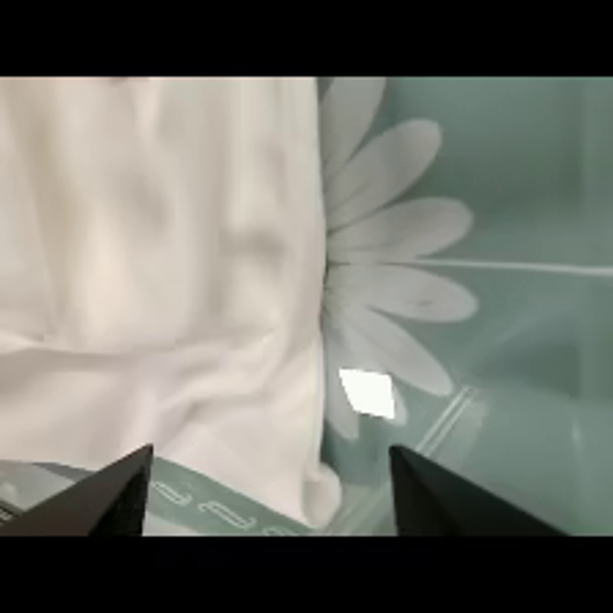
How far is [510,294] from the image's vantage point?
0.501 feet

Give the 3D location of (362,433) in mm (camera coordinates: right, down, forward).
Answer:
(31, 30, 205)

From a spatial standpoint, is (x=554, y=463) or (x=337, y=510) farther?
(x=337, y=510)

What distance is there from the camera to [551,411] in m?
0.16

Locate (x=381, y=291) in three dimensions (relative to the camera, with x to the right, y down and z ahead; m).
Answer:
(0.032, -0.014, 0.175)

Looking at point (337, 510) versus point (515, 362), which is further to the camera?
point (337, 510)

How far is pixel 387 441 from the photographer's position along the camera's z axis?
20.0 cm

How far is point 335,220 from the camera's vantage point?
0.572 ft

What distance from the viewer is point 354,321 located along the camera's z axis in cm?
18.6

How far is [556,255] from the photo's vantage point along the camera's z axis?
142 millimetres

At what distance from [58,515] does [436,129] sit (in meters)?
0.12

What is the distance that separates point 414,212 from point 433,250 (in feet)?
0.04

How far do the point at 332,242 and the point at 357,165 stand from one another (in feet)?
0.08

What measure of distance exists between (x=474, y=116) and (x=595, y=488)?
0.10 metres

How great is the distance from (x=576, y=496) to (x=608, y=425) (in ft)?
0.08

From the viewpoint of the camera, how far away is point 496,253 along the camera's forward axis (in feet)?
0.49

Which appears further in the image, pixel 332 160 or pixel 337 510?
pixel 337 510

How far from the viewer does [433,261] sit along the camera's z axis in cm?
16.2

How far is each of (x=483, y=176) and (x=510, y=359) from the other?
1.86 inches

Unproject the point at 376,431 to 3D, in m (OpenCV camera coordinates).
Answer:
(0.035, 0.029, 0.201)

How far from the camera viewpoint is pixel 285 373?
203 millimetres
